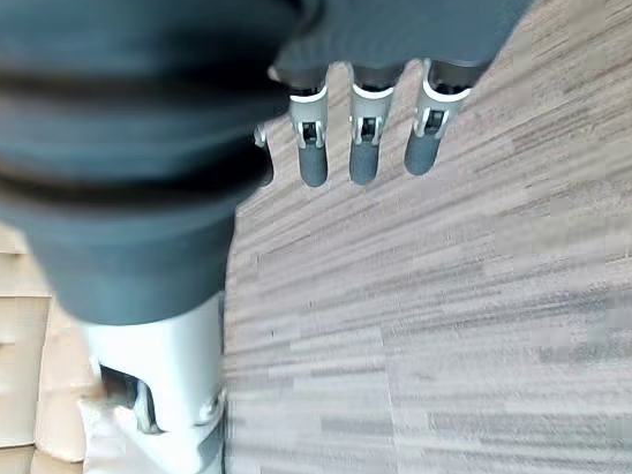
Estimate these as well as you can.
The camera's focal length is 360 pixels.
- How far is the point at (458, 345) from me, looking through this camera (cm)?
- The point at (458, 345) sits about 66.7 cm away.
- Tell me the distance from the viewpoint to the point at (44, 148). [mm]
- I'd say 55 mm.
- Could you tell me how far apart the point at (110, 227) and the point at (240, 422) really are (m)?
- 1.127 m
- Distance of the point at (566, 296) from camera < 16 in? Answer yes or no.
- no
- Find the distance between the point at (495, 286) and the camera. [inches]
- Around 25.4 in.
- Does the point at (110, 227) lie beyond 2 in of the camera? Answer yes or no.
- yes
